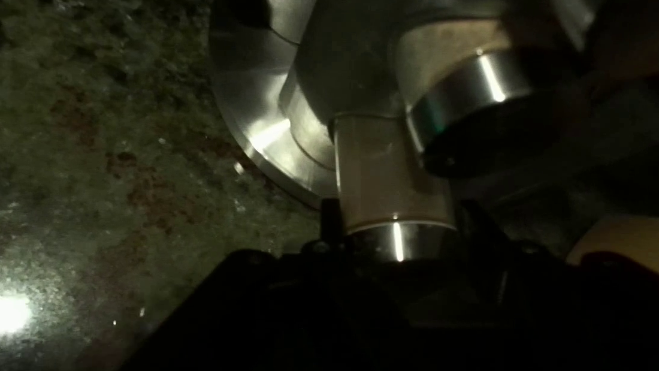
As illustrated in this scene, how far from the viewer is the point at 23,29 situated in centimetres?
22.0

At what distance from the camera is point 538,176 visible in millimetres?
279

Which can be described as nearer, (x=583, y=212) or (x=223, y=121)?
(x=223, y=121)

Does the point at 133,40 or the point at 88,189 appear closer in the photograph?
the point at 88,189

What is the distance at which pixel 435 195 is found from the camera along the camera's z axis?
0.150 metres

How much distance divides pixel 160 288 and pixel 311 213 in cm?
8.3

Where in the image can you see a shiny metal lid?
[403, 243]

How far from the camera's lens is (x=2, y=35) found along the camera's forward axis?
21.6 centimetres

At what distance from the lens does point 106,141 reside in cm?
21.6

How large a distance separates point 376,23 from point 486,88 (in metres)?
0.040

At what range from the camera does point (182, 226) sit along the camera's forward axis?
214 mm

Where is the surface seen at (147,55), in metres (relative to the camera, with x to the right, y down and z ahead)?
(-0.099, -0.071, 0.235)

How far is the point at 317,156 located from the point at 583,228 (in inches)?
7.35

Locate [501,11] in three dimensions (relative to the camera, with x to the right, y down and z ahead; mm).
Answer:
(41, -41, 105)

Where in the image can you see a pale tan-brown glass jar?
(387, 168)

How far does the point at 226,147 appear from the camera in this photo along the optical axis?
0.233 m

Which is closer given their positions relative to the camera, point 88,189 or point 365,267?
point 365,267

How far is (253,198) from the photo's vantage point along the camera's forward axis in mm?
229

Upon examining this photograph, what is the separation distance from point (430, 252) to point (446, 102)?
0.052 meters
